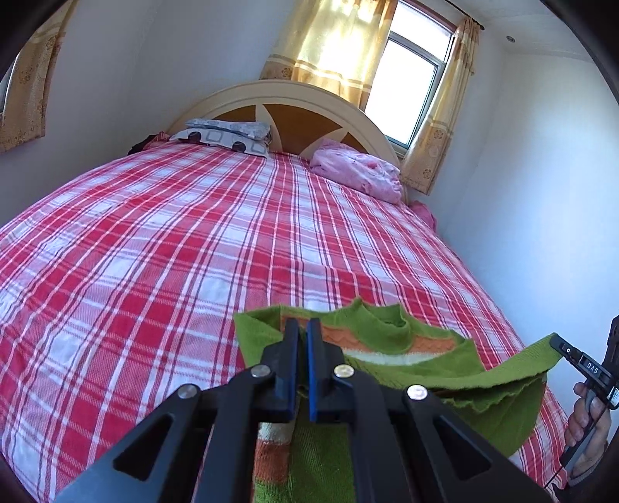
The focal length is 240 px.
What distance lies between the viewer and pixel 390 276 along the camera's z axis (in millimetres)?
534

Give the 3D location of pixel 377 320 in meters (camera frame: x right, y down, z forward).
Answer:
(0.117, 0.091, 0.350)

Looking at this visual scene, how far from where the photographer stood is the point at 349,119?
1.47 metres

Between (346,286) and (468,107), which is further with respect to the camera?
(468,107)

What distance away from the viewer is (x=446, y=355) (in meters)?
0.35

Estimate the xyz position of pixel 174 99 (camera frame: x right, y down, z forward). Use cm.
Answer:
(-99.0, -126.1, 130.5)

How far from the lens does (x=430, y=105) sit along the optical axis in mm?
1378

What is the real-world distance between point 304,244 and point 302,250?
0.04 metres

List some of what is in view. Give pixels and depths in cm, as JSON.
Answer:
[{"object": "small knitted sweater", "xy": [391, 344], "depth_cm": 33.3}, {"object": "rounded cream headboard", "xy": [294, 97], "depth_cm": 138.0}, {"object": "patterned pillow", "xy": [224, 136], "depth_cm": 121.7}, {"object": "bed", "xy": [174, 248], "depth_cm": 36.9}]

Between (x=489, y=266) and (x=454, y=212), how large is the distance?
2.215ft

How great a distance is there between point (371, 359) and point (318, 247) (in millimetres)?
305

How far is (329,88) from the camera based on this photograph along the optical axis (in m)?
1.39

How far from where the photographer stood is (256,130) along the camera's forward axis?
1301mm

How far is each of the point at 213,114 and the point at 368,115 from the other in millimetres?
1191

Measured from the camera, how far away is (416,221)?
1200 mm

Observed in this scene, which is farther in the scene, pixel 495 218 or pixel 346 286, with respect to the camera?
pixel 495 218

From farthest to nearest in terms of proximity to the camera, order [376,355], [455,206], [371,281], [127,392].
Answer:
[455,206], [371,281], [376,355], [127,392]

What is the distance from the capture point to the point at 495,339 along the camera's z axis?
45.6 centimetres
